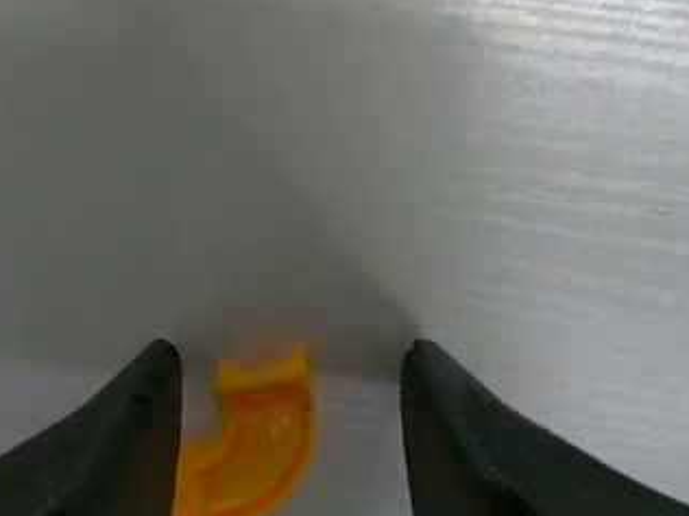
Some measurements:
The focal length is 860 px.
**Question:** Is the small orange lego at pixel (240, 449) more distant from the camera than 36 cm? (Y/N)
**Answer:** N

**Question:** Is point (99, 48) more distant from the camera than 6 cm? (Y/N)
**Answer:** Y

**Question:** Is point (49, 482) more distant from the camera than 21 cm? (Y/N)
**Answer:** N

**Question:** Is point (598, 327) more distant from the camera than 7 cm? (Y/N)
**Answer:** Y

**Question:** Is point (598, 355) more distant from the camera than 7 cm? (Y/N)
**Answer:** Y

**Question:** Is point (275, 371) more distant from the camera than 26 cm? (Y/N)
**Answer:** N

